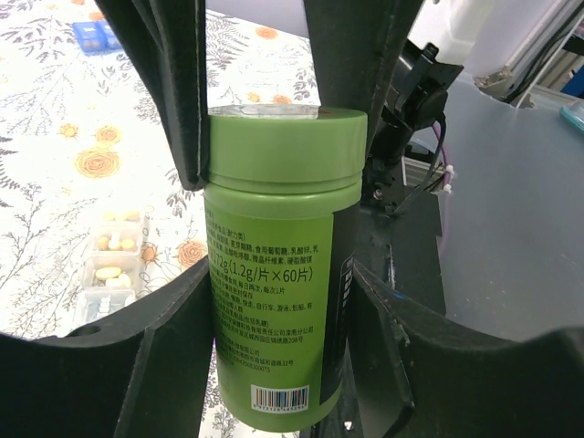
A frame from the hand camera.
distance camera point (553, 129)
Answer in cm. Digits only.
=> 60.3
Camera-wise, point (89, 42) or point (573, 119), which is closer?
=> point (89, 42)
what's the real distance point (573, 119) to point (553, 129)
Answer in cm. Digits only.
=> 5.0
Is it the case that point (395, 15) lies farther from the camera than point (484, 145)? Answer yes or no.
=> no
